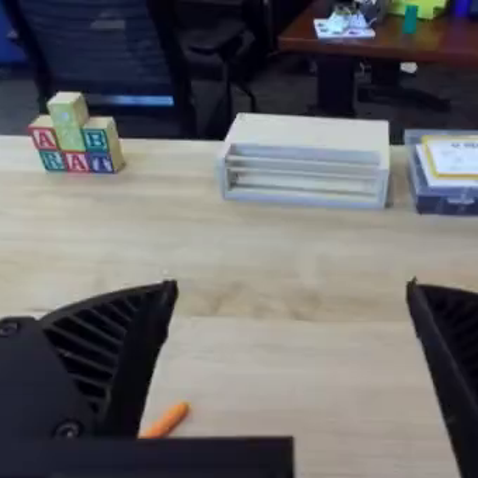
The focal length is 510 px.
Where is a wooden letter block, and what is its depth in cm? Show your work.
Pixel: (42, 131)
Endpoints: (37, 118), (48, 150)
Size in the image = sqrt((48 - 37)^2 + (150 - 118)^2) = 34 px
Actual size: about 3.7 cm
Distance = focal length * actual size / size in the image = 510 * 3.7 / 34 = 55.5 cm
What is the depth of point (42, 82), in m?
1.499
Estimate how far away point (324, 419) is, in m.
0.366
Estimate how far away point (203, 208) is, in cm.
56.7
